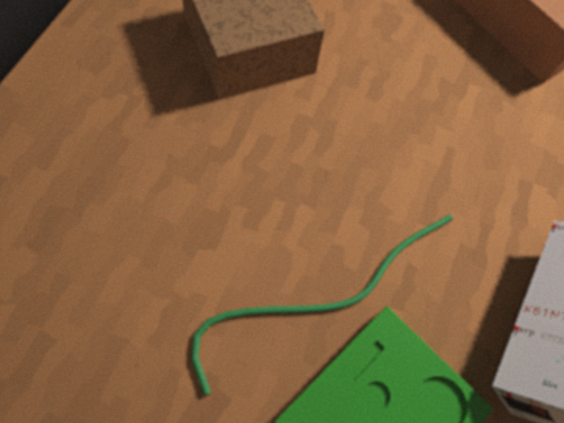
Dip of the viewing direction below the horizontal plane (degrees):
66
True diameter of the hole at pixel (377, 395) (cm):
2.0
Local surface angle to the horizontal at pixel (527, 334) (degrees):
43
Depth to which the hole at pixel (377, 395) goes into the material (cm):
0.4
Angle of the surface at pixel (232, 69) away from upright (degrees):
0
